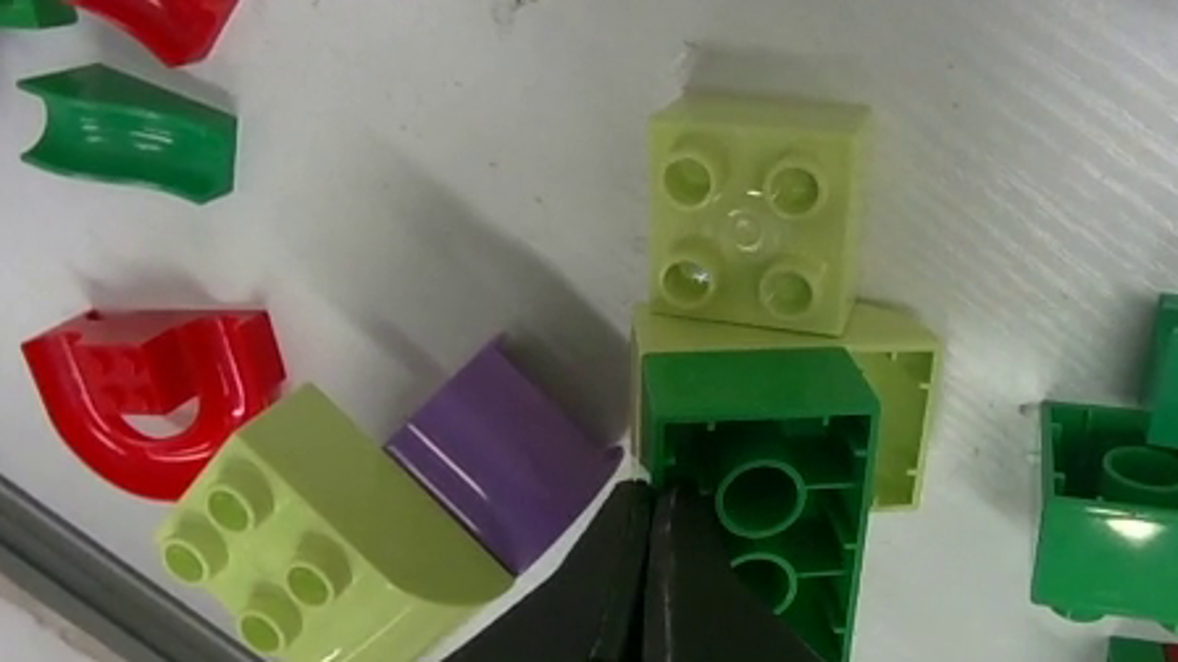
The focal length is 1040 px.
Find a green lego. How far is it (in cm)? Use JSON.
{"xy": [337, 566], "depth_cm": 15.6}
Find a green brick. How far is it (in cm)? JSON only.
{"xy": [1155, 534], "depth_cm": 14.6}
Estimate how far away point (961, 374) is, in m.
0.178
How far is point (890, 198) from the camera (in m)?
0.168
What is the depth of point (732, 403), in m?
0.142
